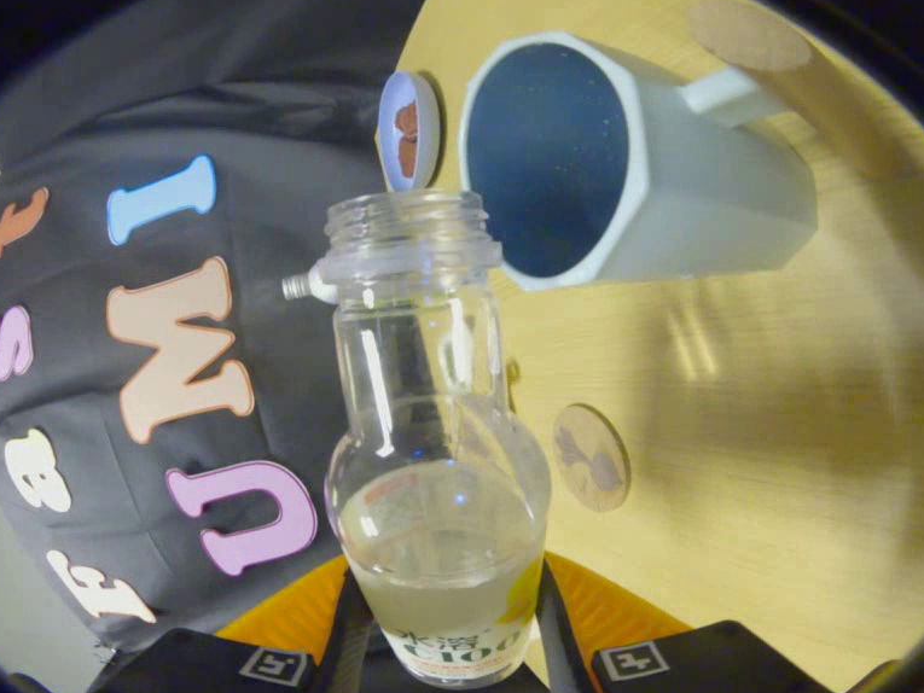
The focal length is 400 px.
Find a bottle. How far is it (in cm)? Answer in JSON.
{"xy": [440, 471], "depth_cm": 9.1}
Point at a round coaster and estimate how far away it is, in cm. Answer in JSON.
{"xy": [590, 453], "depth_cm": 30.7}
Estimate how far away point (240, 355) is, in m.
0.667
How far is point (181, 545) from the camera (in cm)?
67.5
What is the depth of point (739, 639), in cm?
6.0
